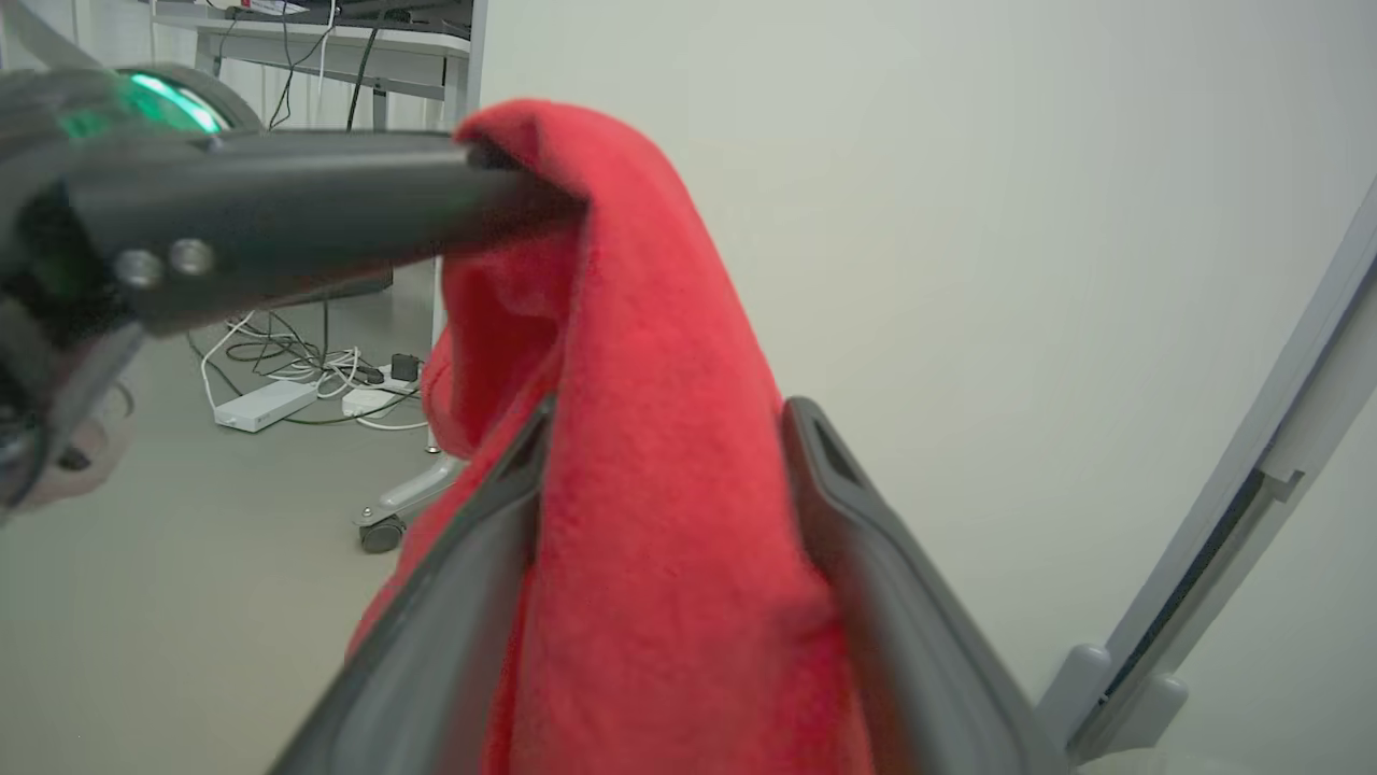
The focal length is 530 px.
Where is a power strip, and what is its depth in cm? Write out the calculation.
Pixel: (264, 406)
Edge pixels: (221, 425), (318, 383)
Apparent size = sqrt((318 - 221)**2 + (425 - 383)**2) = 106 px
True size ~ 21.0 cm
Distance = focal length * true size / apparent size = 530 * 21.0 / 106 = 105.0 cm
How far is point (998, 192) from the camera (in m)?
0.507
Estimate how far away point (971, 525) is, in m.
0.598
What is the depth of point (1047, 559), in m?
0.572
